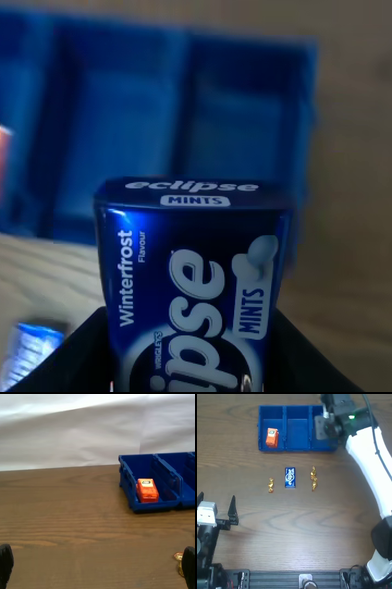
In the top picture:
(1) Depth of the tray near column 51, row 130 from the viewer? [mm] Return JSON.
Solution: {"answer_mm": 278}
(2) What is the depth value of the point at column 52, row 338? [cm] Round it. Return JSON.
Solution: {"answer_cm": 28}
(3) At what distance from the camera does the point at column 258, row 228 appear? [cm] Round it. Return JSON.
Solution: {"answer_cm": 7}
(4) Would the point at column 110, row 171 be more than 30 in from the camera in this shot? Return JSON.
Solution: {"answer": false}
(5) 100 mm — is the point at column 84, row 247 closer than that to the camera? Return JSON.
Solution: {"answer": false}
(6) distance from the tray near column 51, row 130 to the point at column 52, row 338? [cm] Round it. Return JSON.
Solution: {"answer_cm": 16}
